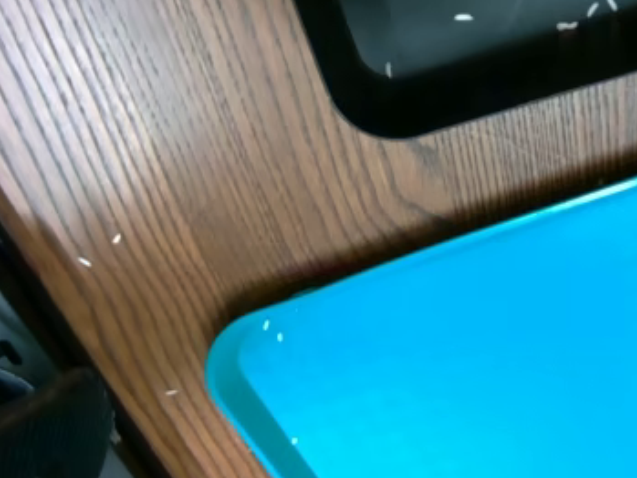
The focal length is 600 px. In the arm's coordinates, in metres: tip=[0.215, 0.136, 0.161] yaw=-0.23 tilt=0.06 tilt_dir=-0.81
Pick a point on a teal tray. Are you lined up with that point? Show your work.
Teal tray: at (449, 389)
Going straight down, the gripper lands at: (372, 88)
Error right in the image: about 0.042 m
Error up in the image: about -0.177 m
Image right, in the arm's axes = (cos(yaw), sin(yaw)) = (cos(-0.23), sin(-0.23)) = (0.974, -0.228)
Image up, in the arm's axes = (-sin(yaw), cos(yaw)) = (0.228, 0.974)
Move = error right * image right + error up * image up = 0.042 * (0.974, -0.228) + (-0.177) * (0.228, 0.974) = (0.001, -0.182) m
Goal = tip + move = (0.215, 0.136) + (0.001, -0.182) = (0.216, -0.046) m
Distance to move = sqrt(0.001^2 + (-0.182)^2) = 0.182 m
Lined up (within 0.02 m)? 0.182 >= 0.02, so no
